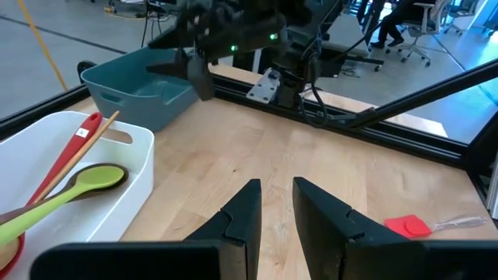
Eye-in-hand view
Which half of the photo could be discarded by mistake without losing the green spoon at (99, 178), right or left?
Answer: right
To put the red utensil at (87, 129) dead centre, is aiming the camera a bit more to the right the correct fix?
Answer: no
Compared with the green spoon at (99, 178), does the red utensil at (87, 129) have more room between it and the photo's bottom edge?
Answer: yes
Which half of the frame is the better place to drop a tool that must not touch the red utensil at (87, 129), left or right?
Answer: right
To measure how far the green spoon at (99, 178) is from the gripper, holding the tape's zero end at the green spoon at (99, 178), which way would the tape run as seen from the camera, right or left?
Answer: right
